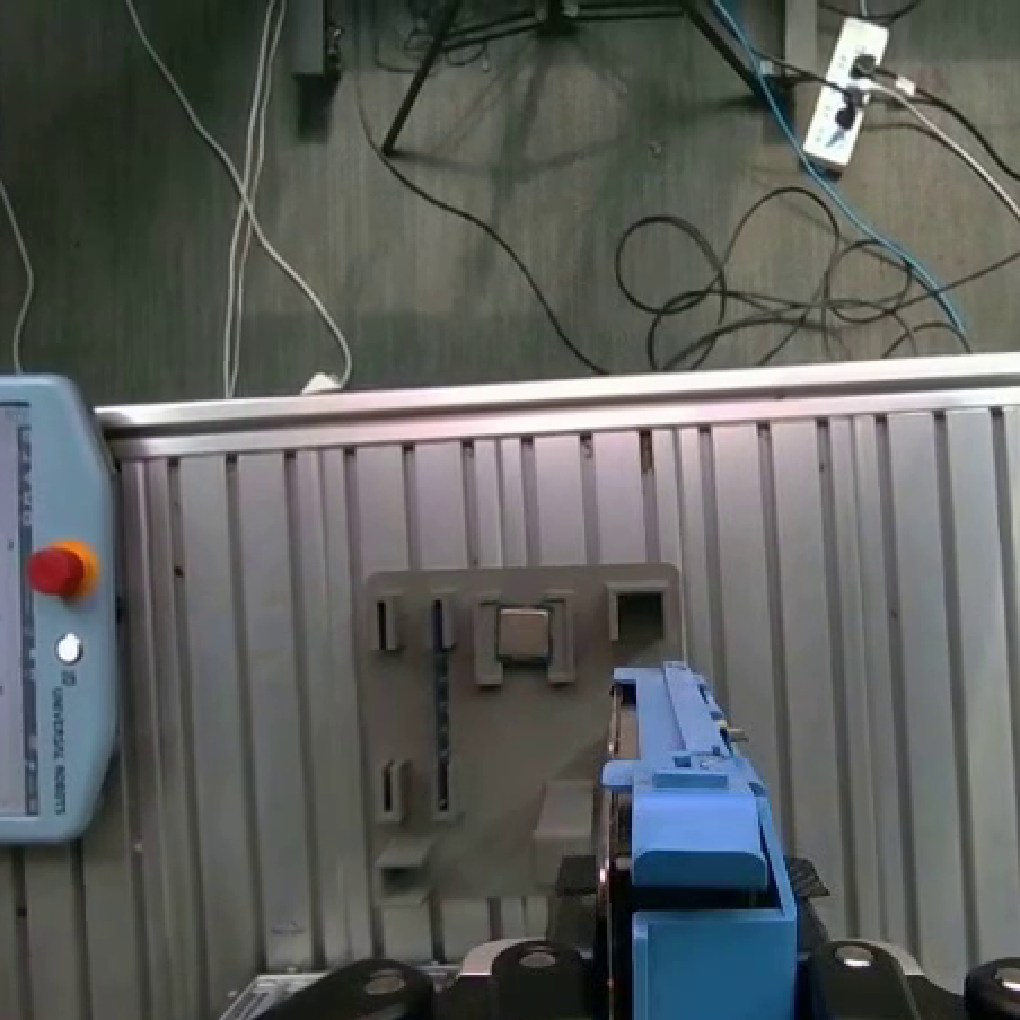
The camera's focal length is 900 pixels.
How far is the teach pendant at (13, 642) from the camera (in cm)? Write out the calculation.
Real size ≈ 29.7 cm
Edges: (13, 375), (13, 845)
Size in pixels = 845 - 375 = 470 px
Distance from the camera = focal length * real size / size in pixels = 900 * 29.7 / 470 = 56.9 cm
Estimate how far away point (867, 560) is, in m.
0.606
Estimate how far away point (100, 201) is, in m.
1.457
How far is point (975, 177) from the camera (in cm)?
146.3
